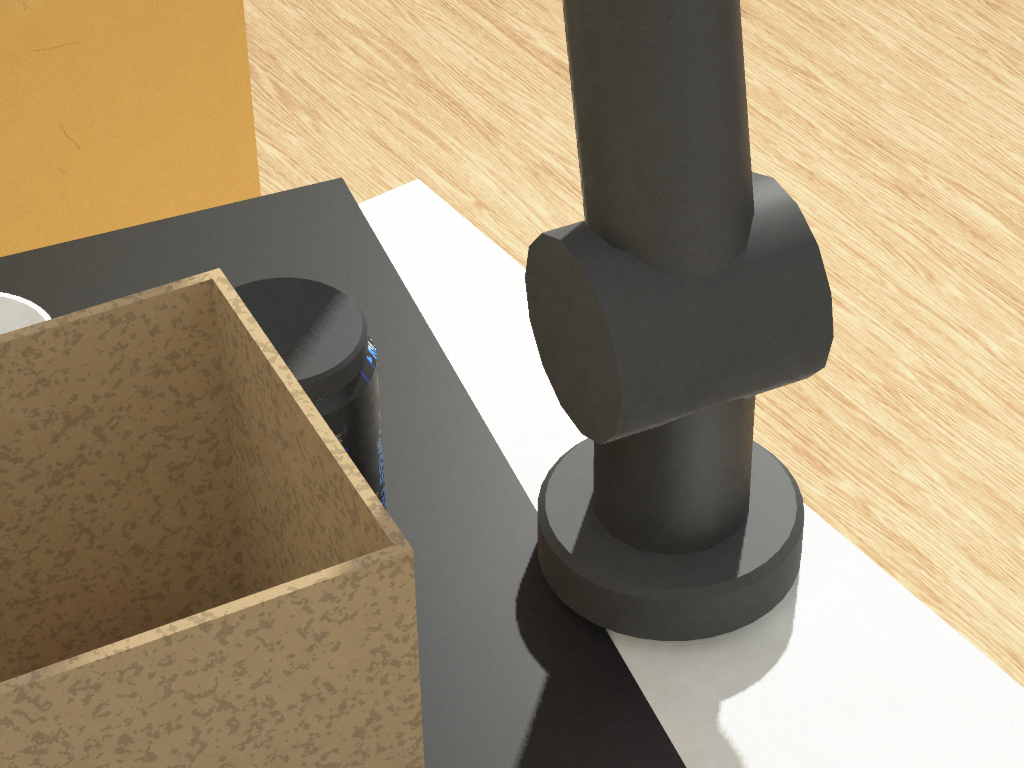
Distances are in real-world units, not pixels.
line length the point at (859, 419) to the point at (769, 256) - 1.50 metres.
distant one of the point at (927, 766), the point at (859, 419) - The point at (859, 419).
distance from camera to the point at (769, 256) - 1.21 metres.
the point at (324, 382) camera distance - 1.23 metres.
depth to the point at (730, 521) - 1.30 metres.
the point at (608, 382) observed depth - 1.20 metres.
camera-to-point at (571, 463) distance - 1.35 metres.
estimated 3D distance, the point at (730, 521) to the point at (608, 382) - 0.13 metres.
